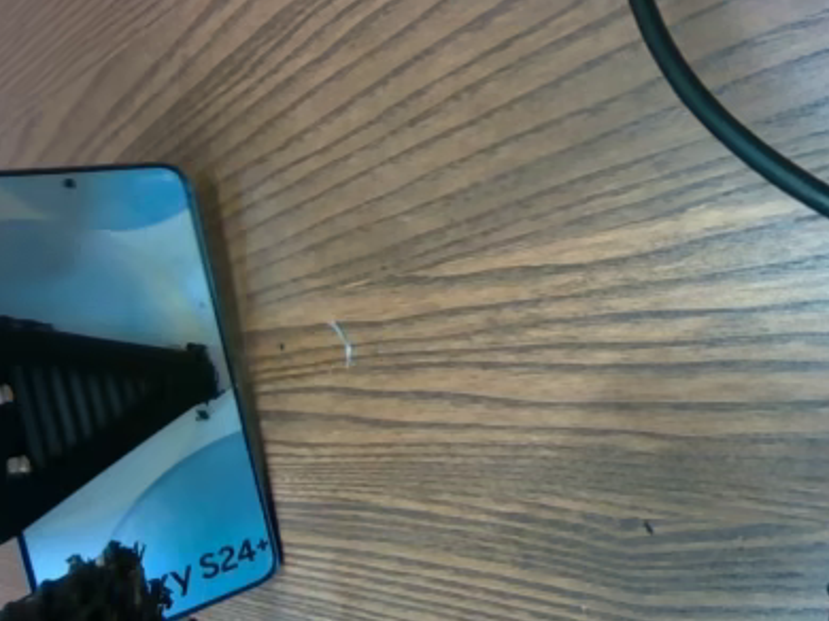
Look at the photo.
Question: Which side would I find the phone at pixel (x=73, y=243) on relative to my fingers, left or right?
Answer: Left

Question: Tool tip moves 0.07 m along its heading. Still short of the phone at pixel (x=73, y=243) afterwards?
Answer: Yep

